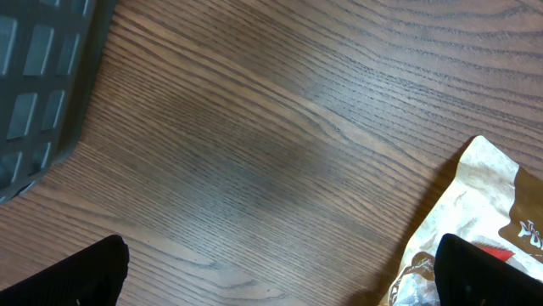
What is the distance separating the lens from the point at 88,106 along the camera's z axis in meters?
0.221

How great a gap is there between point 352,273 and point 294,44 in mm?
197

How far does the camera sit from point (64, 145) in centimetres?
21.0

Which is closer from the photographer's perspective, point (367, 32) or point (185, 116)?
point (367, 32)

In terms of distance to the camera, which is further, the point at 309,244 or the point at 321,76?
the point at 309,244

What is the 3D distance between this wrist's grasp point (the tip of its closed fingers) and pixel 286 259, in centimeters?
16.0

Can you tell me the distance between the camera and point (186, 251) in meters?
0.246

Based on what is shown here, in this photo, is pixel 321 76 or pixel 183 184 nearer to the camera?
pixel 321 76

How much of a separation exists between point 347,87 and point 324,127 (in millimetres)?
34

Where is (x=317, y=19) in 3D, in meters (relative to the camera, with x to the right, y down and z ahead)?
(0.033, -0.096, 0.198)

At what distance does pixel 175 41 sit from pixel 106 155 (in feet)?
0.365

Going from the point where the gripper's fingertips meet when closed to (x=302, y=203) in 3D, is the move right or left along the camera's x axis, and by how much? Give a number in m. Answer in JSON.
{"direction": "right", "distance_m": 0.026}

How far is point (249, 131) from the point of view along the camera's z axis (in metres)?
0.219

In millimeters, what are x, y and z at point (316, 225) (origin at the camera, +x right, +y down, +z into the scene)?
(37, 61, 234)

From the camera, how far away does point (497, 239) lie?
0.639 feet

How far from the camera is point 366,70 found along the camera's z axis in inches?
8.02

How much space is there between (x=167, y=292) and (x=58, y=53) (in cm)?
21.6

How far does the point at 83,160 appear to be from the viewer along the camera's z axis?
0.232 m

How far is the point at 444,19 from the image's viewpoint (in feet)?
0.634

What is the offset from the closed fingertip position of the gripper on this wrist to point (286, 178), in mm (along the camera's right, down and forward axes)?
(12, -13, 131)

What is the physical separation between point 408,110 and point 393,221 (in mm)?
92

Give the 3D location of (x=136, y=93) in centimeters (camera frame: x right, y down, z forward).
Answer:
(-10.8, -4.8, 21.6)

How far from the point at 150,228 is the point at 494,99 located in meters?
0.296

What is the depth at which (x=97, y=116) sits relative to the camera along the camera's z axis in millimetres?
223

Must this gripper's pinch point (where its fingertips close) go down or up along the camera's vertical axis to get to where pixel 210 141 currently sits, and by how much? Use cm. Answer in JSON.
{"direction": "up", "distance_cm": 4.4}
